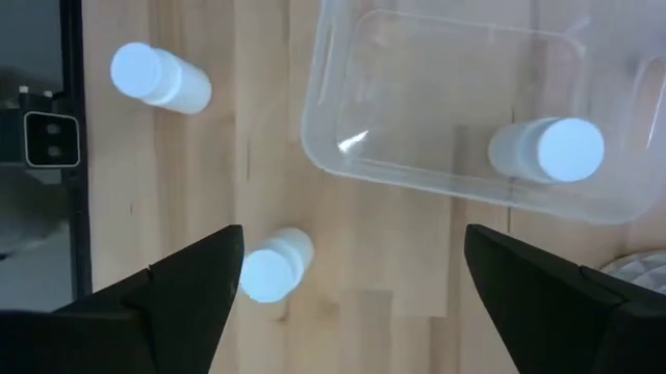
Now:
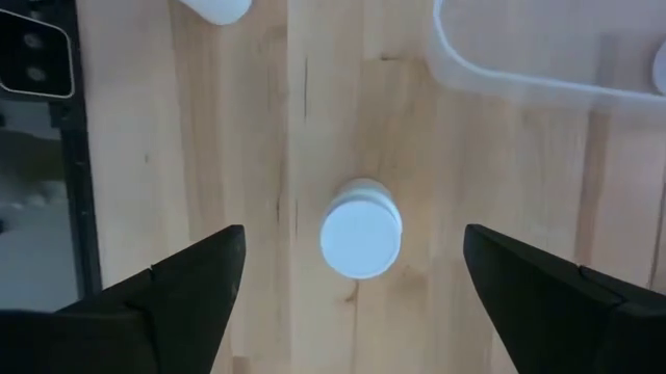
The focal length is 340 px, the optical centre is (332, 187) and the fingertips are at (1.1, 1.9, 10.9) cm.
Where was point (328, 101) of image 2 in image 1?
[264, 169]
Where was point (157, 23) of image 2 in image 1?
[142, 111]
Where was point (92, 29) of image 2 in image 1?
[95, 115]
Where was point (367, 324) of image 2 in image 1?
[296, 340]
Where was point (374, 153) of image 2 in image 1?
[298, 208]
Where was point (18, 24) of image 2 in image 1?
[43, 119]
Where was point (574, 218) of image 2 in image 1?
[446, 266]
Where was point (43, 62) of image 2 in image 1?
[58, 143]
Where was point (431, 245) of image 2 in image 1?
[340, 280]
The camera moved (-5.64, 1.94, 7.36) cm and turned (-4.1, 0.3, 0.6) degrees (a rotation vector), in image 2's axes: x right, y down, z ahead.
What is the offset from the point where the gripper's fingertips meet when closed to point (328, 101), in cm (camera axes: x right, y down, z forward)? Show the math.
Match in image 1: (264, 169)
Lens distortion: small
With the camera's turn undone = (264, 169) rotated by (4.1, -0.3, -0.6) degrees = (261, 145)
Parallax in x = 261 − 328 = -67 px
Pixels from centre = 261 − 332 = -71 px
Depth = (focal length × move right − pixels from centre × move ahead) / parallax = (340 × (-5.64) − (-71) × 7.36) / (-67) = (-1917.6 − (-522.56)) / (-67) = -1395.04 / (-67) = 20.8 cm
Right of the camera = (x − centre x) × depth / focal length = (328 − 332) × 20.8 / 340 = -0.2 cm
Down from the camera = (y − centre y) × depth / focal length = (101 − 187) × 20.8 / 340 = -5.3 cm
Offset = (right, down, depth) − fingertips = (-0.2, -5.3, 20.8) − (1.1, 1.9, 10.9) = (-1.3, -7.2, 9.9) cm
Between the fingers? no
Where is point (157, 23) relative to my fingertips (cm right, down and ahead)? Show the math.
Match in image 1: (142, 111)
Lens distortion: small
With the camera's turn undone = (142, 111) rotated by (4.1, -0.3, -0.6) degrees = (135, 87)
Parallax in y = 87 − 23 = 64 px
Pixels from centre = 87 − 187 = -100 px
Depth = (focal length × move down − pixels from centre × move ahead) / parallax = (340 × 1.94 − (-100) × 7.36) / 64 = (659.6 − (-736)) / 64 = 1395.6 / 64 = 21.8 cm
Right of the camera ≈ -11.3 cm
Down from the camera ≈ -10.7 cm
Offset = (right, down, depth) − fingertips = (-11.3, -10.7, 21.8) − (1.1, 1.9, 10.9) = (-12.4, -12.6, 10.9) cm
Between the fingers? no
